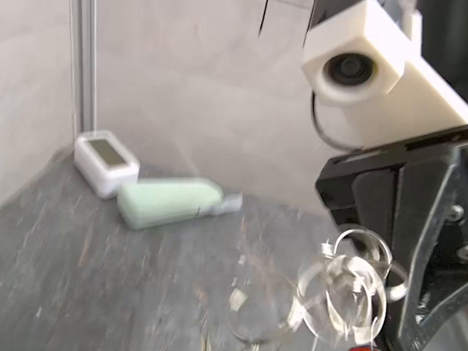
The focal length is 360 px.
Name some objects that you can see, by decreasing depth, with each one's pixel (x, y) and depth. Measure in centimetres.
1. white digital timer: [101, 157]; 63.9 cm
2. light green bottle: [142, 205]; 56.6 cm

